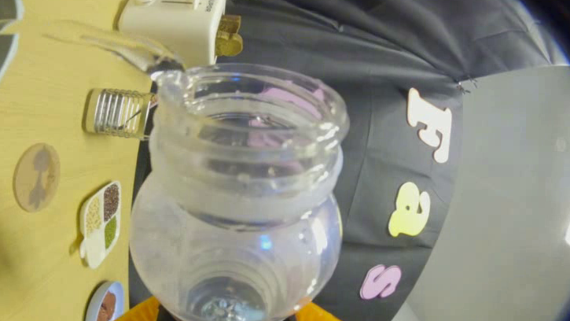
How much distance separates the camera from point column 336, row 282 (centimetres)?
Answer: Around 87.6 centimetres.
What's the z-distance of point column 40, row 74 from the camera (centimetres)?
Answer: It's roughly 16.6 centimetres from the lens.
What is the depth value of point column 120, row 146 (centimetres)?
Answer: The depth is 44.2 centimetres.
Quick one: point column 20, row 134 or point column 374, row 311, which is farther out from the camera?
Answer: Probably point column 374, row 311.
